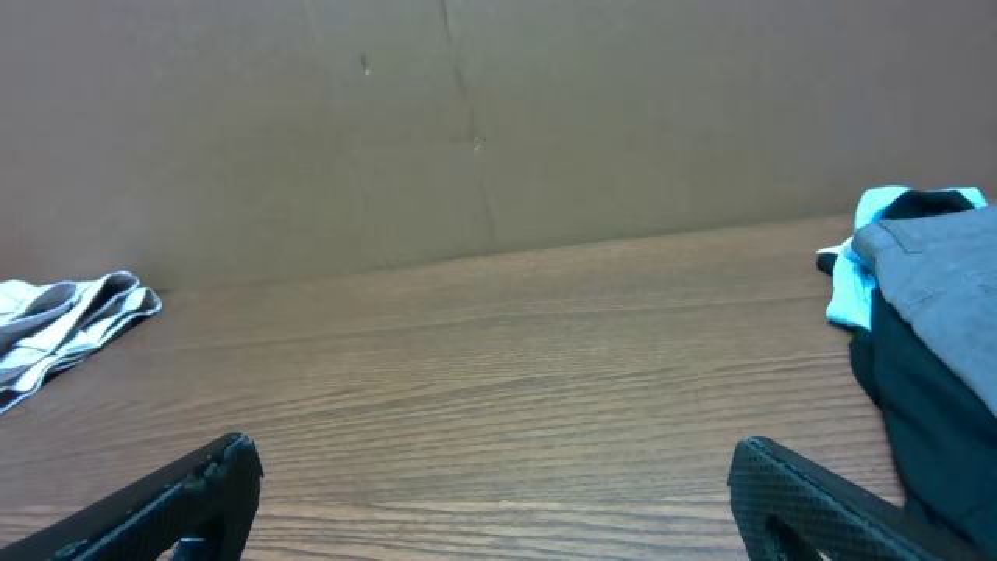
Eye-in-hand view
Operator: Which is closer to your fingertips, the fabric near (940, 421) or the grey cloth near (929, 256)?
Robot: fabric
